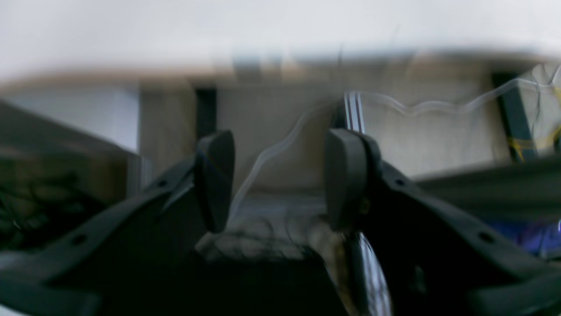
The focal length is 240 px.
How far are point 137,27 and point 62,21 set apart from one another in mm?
61

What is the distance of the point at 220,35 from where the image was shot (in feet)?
0.549

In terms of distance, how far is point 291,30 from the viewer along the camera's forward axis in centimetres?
16.6

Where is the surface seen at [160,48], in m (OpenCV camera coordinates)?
(-0.089, -0.080, 0.168)

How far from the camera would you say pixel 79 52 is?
170mm

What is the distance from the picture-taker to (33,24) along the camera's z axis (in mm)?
174

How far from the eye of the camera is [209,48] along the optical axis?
0.166 m

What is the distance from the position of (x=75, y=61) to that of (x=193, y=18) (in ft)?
0.301

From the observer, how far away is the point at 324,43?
0.537ft

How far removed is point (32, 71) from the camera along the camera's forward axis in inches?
6.73

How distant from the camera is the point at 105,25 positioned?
17.1 cm

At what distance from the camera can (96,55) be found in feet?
0.556

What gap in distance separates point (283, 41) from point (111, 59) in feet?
0.405

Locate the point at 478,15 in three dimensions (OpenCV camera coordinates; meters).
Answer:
(0.137, -0.103, 0.166)

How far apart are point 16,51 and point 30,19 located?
0.088 ft

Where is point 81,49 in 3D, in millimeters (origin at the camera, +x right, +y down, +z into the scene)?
(-147, -80, 170)

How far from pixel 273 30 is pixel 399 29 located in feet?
0.287
